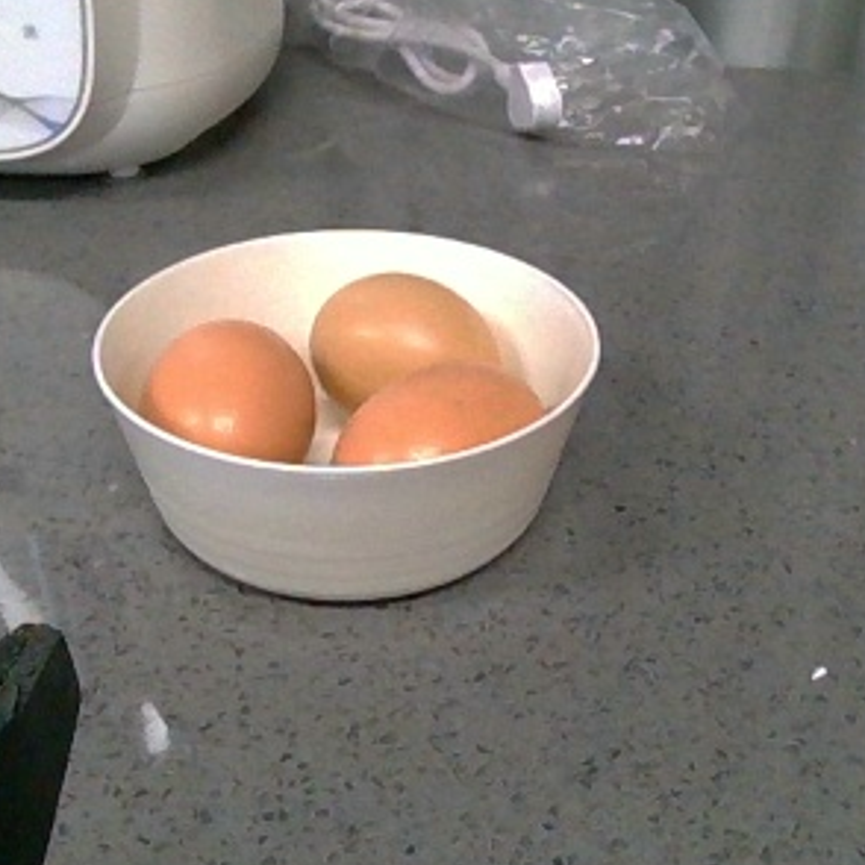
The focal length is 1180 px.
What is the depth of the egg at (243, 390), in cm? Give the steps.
Physical size ≈ 4.1 cm
Endpoints: (153, 360), (315, 414)
Size in the image = √((315 - 153)² + (414 - 360)²) = 171 px
Distance from the camera = focal length × physical size / size in the image = 1180 × 4.1 / 171 = 28.3 cm
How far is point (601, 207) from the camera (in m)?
0.49
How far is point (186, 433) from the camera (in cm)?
27.0
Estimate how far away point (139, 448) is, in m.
0.26
